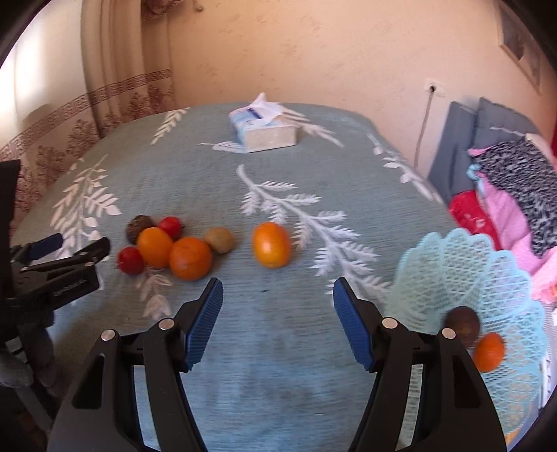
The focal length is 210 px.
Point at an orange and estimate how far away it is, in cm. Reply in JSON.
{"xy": [269, 240], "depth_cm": 18.2}
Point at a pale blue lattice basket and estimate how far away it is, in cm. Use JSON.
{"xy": [441, 275], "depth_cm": 15.9}
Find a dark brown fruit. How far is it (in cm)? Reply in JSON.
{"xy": [142, 222], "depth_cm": 20.9}
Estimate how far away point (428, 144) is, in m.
1.119
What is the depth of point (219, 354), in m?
0.140
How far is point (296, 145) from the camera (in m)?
0.365
